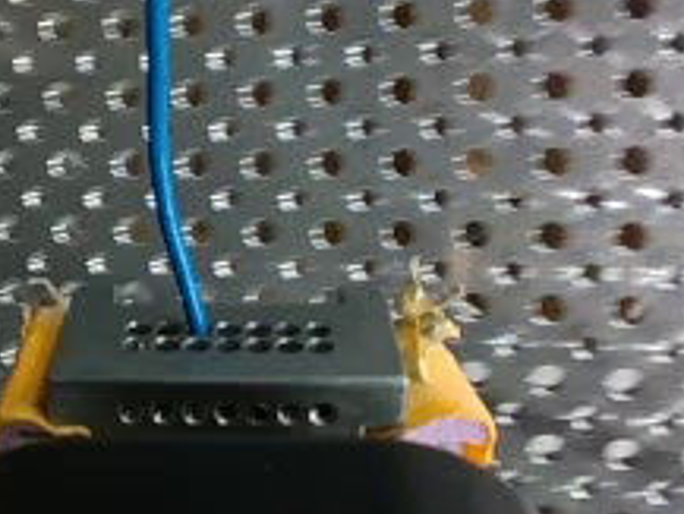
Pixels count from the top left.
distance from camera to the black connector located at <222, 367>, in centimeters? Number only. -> 11.2
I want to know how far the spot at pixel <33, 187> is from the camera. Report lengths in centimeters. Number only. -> 28.4
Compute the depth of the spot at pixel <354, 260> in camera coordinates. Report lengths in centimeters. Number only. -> 27.5
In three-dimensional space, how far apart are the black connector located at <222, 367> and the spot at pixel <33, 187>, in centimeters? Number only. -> 19.4
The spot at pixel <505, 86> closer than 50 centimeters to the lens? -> yes
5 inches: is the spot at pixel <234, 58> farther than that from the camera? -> yes
